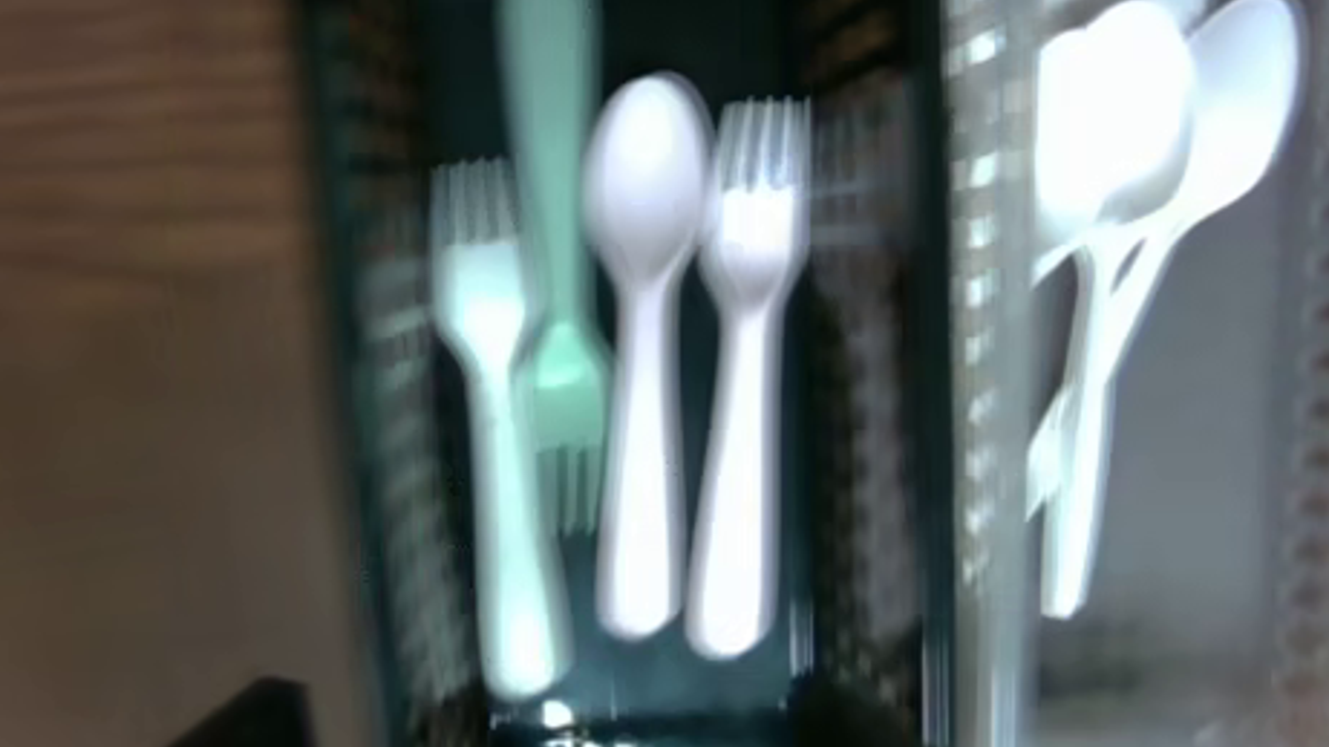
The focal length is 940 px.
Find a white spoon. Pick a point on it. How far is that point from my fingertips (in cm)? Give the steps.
Where the fingertips would meet: at (528, 727), depth ≈ 9.5 cm
White spoon: at (644, 160), depth ≈ 26.3 cm
Ahead = object depth − fingertip depth = 26.3 − 9.5 = 16.8 cm
Right of the fingertips ≈ 3.1 cm
Down from the fingertips ≈ -10.0 cm
Straight-line distance = √(ahead² + right² + down²) = √(16.8² + 3.1² + (-10.0)²) = 19.8 cm
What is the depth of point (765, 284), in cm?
26.7
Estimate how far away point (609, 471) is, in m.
0.279
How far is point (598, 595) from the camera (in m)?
0.286
